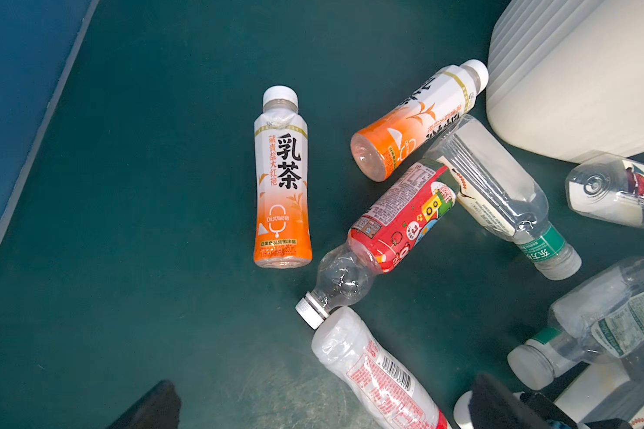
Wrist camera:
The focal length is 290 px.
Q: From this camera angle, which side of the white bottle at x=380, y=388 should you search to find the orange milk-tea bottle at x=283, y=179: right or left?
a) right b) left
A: b)
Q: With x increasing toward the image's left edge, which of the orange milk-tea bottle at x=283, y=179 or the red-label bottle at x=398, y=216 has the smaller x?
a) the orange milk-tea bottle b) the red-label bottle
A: b)
